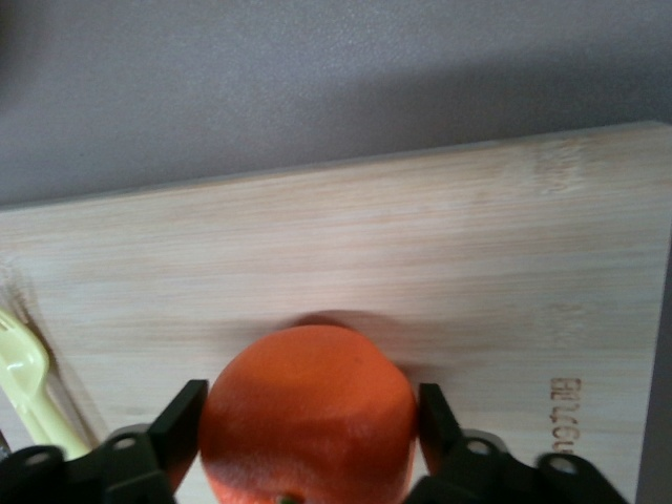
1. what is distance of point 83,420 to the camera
0.215 metres.
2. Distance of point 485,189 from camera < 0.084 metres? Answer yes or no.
No.
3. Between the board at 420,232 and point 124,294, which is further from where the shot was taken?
Point 124,294.
